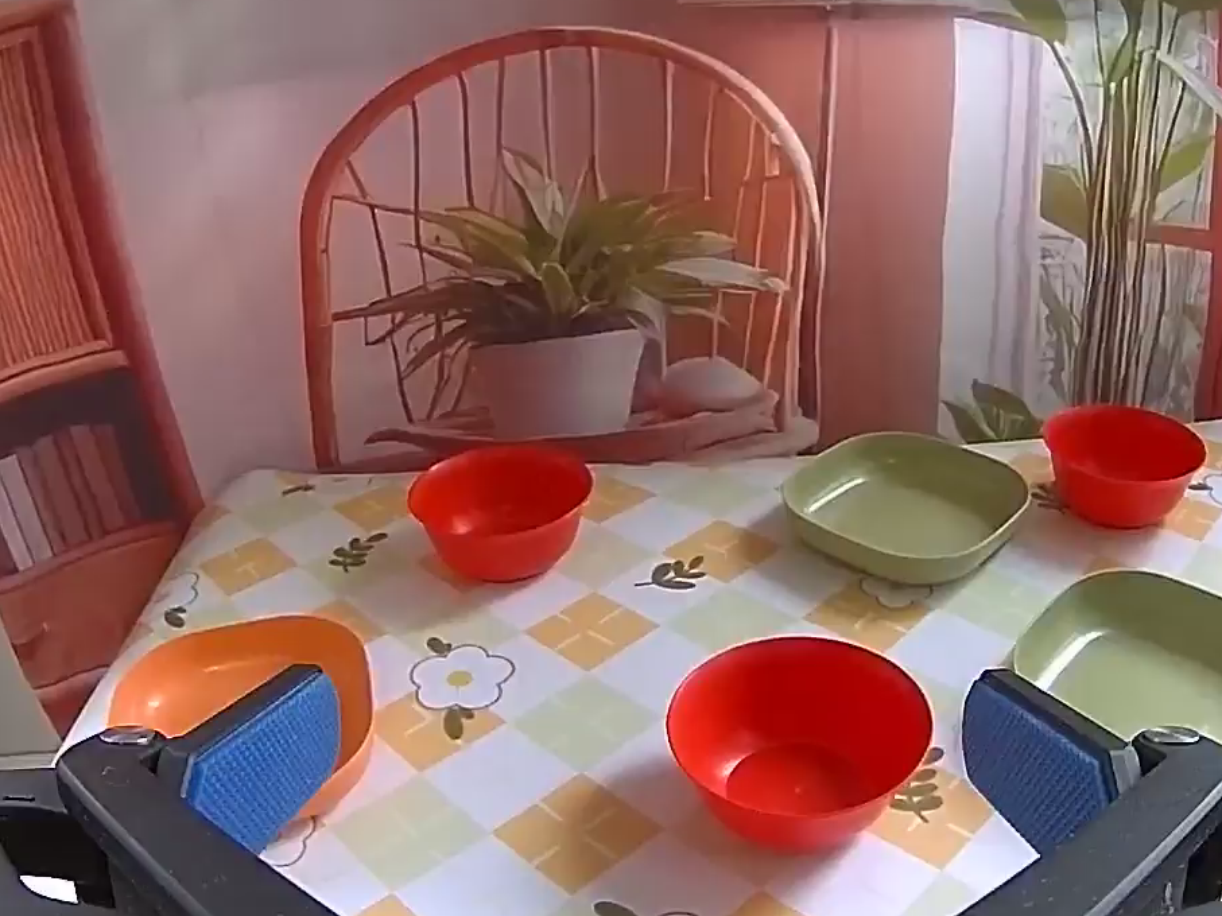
To grasp the red bowl near (504, 496), what opening width is needed (inches)?

4.3

hey which is further back, the green dish near (916, 508) or the green plate near (1133, 648)

green dish

closer one? the orange plate near (182, 679) / the red bowl near (504, 496)

orange plate

